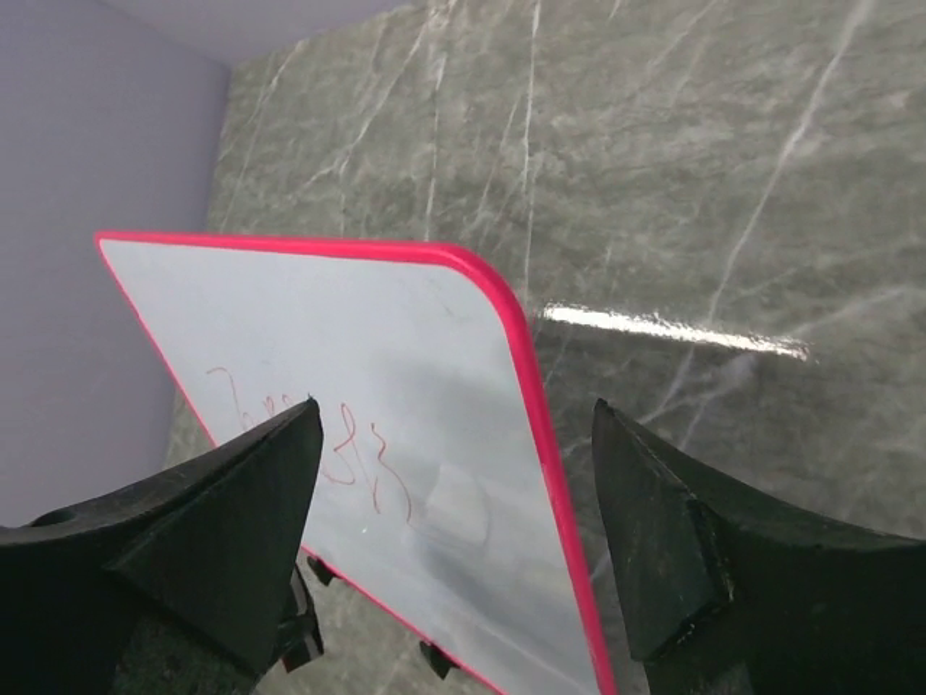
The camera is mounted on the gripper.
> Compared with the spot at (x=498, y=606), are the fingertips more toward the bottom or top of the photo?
top
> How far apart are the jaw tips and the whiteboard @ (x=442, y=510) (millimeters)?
approximately 126 millimeters
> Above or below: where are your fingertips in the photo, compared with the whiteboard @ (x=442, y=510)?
above
